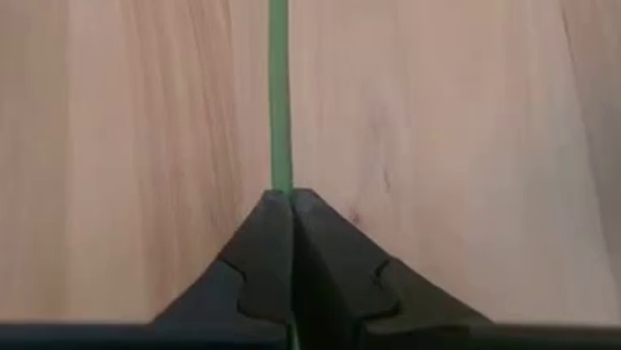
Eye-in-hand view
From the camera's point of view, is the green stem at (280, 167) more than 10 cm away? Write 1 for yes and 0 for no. 1
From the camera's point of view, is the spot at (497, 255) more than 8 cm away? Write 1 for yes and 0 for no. 1
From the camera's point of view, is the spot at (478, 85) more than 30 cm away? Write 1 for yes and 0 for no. 0
